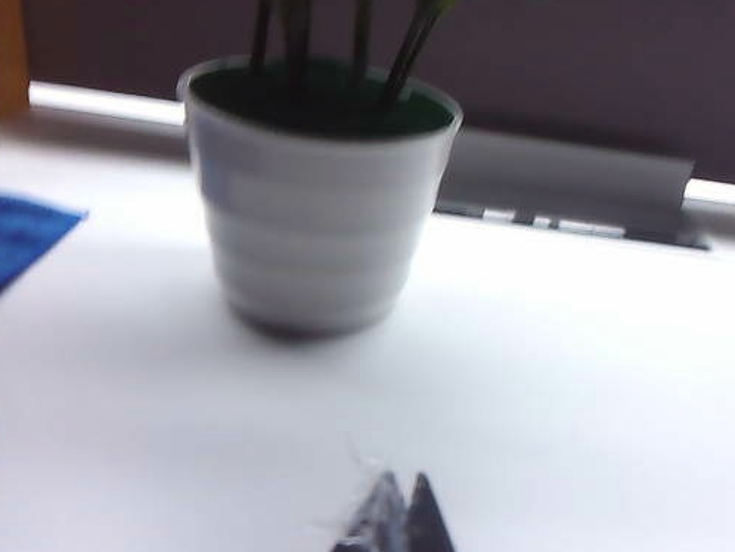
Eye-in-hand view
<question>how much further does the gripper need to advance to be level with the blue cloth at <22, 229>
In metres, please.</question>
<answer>0.321 m</answer>
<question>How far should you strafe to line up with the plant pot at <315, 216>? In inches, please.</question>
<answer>left: 2.8 in</answer>
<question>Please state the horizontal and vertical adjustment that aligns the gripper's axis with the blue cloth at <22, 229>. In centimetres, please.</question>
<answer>left: 28.6 cm and down: 13.4 cm</answer>
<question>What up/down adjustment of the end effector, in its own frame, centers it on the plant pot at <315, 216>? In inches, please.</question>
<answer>down: 3.2 in</answer>
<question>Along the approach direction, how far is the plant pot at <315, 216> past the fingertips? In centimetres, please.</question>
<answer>24.3 cm</answer>
